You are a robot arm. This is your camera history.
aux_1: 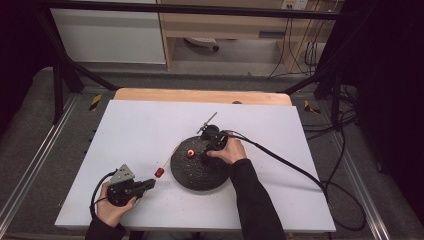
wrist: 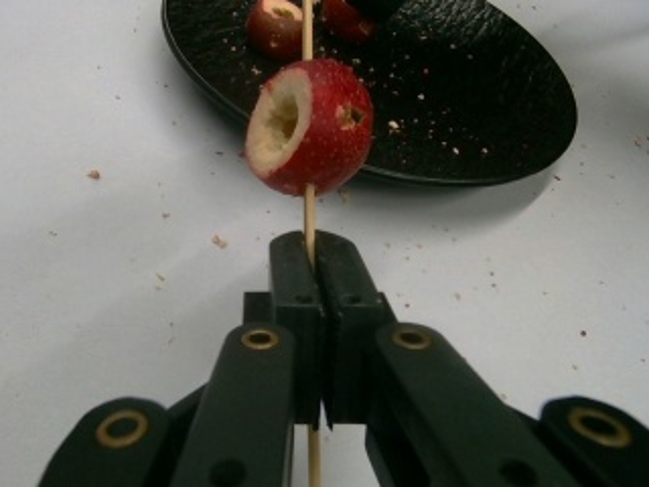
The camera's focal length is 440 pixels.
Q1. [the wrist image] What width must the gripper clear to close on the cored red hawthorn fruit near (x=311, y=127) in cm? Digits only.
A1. 2.7

